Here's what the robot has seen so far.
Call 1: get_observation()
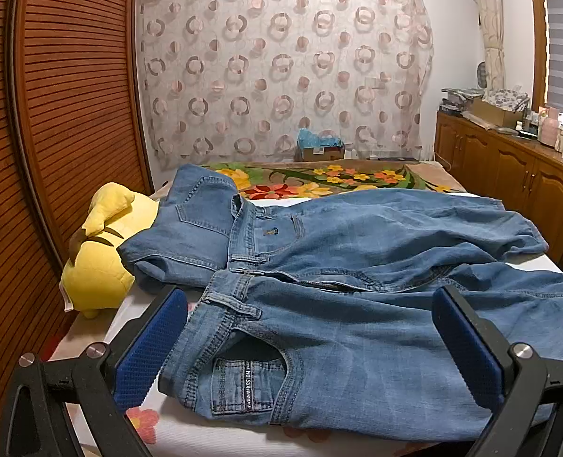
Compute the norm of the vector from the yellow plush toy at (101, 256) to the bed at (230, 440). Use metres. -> Around 0.484 m.
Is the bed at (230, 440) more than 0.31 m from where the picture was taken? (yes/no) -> No
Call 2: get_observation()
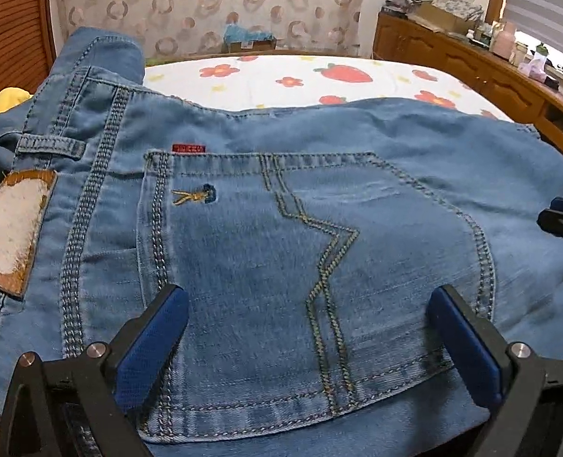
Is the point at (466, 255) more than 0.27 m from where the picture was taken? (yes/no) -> No
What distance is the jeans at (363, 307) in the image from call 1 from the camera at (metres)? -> Around 0.279 m.
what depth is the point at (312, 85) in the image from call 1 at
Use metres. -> 1.906 m or so.
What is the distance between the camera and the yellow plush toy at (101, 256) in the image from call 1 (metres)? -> Close to 0.527 m.
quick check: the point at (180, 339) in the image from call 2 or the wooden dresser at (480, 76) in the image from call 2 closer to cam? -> The point at (180, 339) in the image from call 2, I think.
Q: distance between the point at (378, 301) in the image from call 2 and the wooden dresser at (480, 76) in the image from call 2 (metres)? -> Close to 1.598 m.
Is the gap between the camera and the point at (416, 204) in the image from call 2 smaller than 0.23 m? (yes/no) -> Yes
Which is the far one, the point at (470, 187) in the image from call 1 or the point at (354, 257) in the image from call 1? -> the point at (470, 187) in the image from call 1
